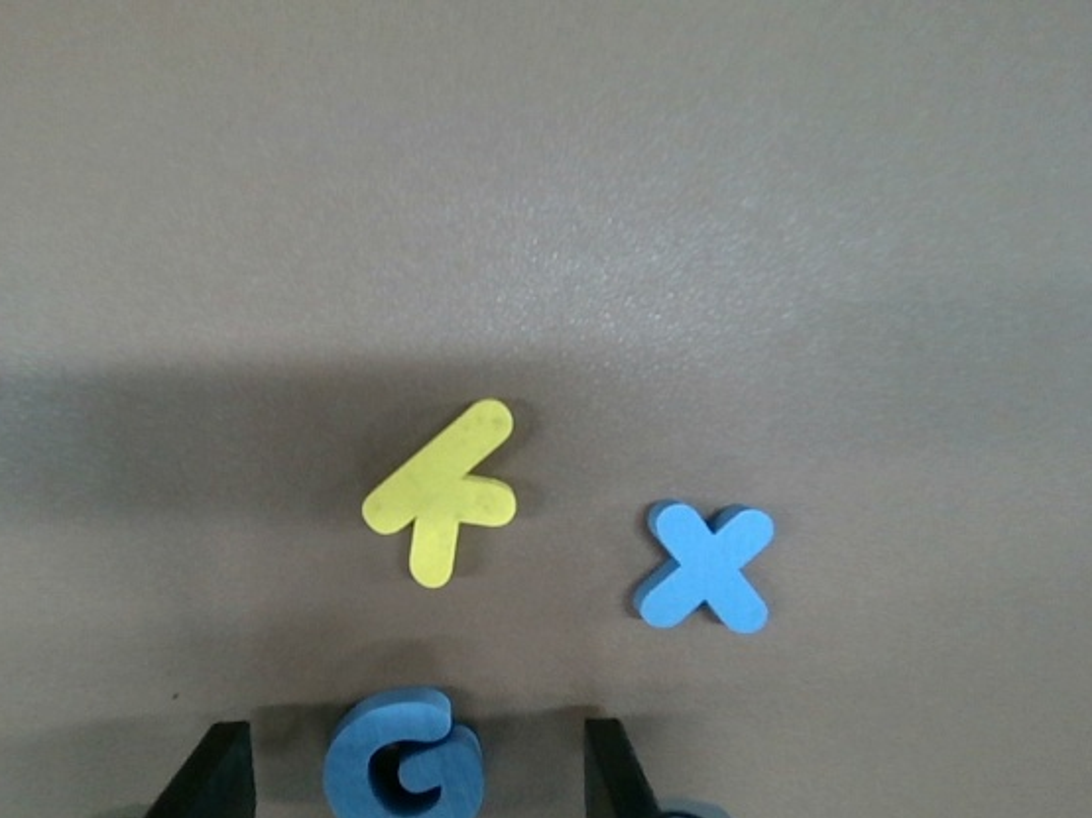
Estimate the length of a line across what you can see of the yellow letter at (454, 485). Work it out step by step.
True size ≈ 1.9 cm
Edges: (421, 447), (489, 526)
Size in pixels = √((489 − 421)² + (526 − 447)²) = 104 px
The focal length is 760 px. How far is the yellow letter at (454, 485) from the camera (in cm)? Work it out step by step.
Depth = focal length × true size / size in pixels = 760 × 1.9 / 104 = 13.9 cm
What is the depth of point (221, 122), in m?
0.137
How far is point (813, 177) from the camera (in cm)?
13.9
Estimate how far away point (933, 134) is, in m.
0.138
